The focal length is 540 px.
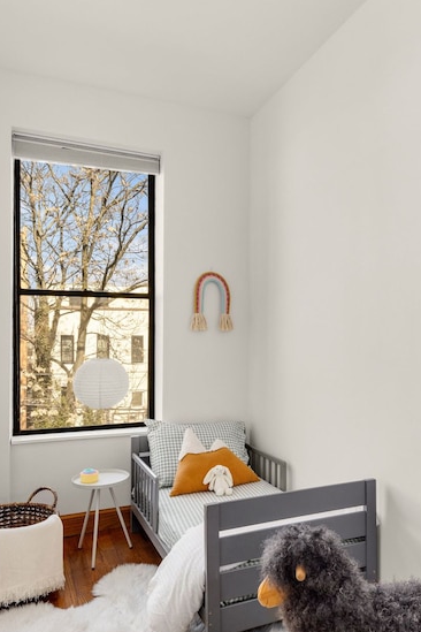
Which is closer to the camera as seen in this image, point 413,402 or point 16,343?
point 413,402

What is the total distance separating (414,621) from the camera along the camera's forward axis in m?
1.34

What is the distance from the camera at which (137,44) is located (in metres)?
2.87

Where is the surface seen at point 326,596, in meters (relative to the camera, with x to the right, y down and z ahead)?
(0.31, 0.75, 1.40)

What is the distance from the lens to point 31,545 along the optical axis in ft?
7.98

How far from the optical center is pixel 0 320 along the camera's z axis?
3.17 m

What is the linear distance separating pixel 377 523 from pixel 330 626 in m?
0.91

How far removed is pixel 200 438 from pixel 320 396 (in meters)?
0.89

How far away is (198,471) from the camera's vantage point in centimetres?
289

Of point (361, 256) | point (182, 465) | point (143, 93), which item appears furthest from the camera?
point (143, 93)

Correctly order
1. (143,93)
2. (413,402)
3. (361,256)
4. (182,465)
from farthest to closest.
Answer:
(143,93)
(182,465)
(361,256)
(413,402)

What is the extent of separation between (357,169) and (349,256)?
0.39 metres

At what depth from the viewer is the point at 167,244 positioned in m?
3.46

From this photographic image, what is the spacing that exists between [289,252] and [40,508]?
75.4 inches

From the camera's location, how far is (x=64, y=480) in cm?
330

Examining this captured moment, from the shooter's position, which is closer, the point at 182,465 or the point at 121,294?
the point at 182,465

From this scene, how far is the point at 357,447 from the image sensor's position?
7.86 ft

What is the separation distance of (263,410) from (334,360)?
2.91 feet

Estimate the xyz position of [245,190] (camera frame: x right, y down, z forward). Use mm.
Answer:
(246, -841, 3674)

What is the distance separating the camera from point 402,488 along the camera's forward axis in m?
2.08

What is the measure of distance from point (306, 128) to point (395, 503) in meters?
1.97

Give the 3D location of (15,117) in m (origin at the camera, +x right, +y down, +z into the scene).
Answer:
(-1.09, -1.12, 3.21)
